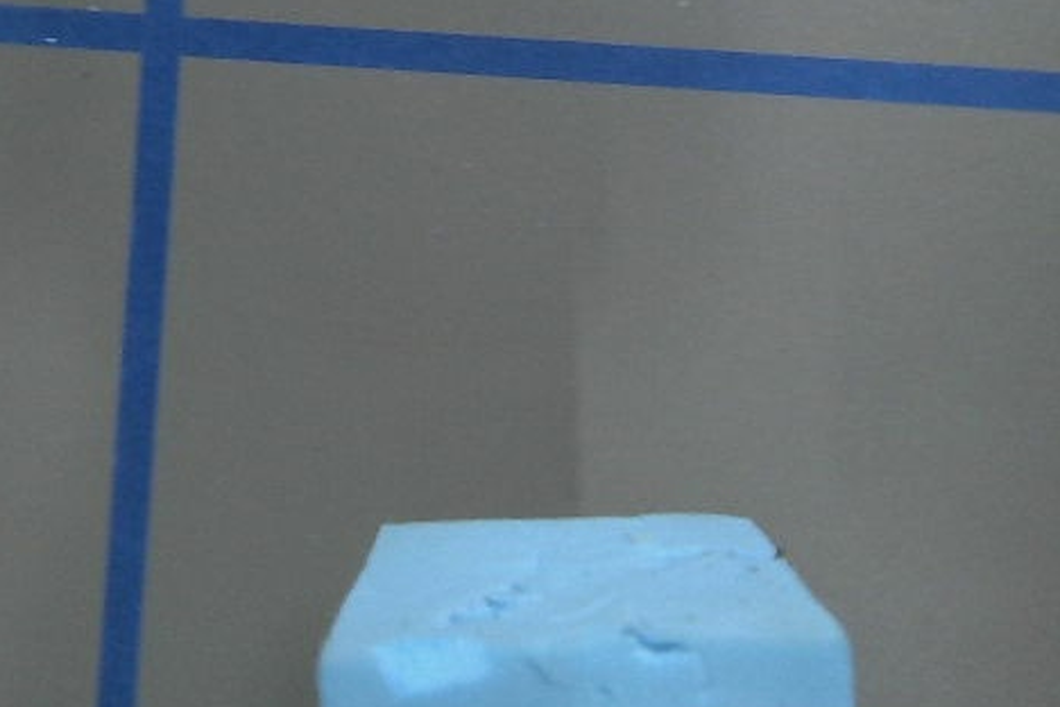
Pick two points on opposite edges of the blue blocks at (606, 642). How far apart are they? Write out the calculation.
Real size ~ 7.8 cm
Opposite edges: (325, 642), (848, 642)
Apparent size = 848 - 325 = 523 px
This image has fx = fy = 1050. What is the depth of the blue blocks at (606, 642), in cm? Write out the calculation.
Distance from the camera = focal length * real size / apparent size = 1050 * 7.8 / 523 = 15.7 cm
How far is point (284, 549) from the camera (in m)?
0.26
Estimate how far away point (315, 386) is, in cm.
26.0
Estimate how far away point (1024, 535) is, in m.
0.25
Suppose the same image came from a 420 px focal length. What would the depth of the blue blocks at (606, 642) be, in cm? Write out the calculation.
Distance from the camera = focal length * real size / apparent size = 420 * 7.8 / 523 = 6.3 cm
